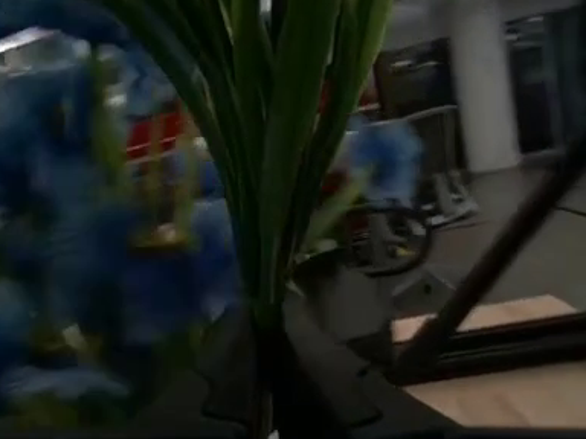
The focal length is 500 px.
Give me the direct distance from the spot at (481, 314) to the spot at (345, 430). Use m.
~0.61 m.

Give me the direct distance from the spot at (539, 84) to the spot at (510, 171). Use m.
~0.71 m.

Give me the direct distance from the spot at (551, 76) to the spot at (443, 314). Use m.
~4.34 m.

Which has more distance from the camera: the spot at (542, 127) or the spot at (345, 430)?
The spot at (542, 127).

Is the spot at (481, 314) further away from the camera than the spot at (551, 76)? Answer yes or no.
No.

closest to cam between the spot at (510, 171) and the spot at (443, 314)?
The spot at (443, 314).

